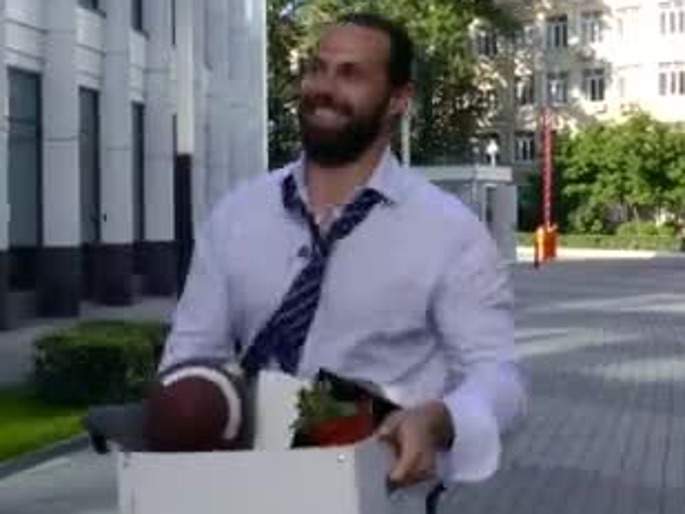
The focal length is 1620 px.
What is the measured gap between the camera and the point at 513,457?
38.4 feet

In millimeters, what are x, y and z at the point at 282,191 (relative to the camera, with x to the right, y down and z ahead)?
(-102, -111, 2749)

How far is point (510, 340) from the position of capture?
2.64 meters

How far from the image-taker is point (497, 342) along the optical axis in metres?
2.62

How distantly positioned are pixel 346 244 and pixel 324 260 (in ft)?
0.15

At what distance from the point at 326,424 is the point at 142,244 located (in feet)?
102

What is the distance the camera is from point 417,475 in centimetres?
229

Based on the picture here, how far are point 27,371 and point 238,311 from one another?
587 inches

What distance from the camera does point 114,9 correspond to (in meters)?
29.8

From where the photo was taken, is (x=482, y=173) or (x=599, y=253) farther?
(x=599, y=253)

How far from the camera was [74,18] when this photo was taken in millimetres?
26630

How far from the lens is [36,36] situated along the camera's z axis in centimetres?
2623

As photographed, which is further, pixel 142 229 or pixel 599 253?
pixel 599 253

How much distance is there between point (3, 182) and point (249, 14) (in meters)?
21.5

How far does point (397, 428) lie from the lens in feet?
7.41

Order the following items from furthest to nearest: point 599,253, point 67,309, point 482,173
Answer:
point 599,253 > point 482,173 > point 67,309

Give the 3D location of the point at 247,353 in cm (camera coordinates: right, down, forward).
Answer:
(-16, 16, 272)

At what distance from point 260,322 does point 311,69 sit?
432mm

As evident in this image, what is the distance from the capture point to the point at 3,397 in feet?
47.3

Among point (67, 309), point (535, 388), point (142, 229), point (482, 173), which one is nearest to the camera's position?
point (535, 388)

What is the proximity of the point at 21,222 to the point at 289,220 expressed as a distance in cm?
2385

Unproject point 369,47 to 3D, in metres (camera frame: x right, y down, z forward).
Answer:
(0.04, -0.33, 2.58)

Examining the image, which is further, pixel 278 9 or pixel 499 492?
pixel 278 9
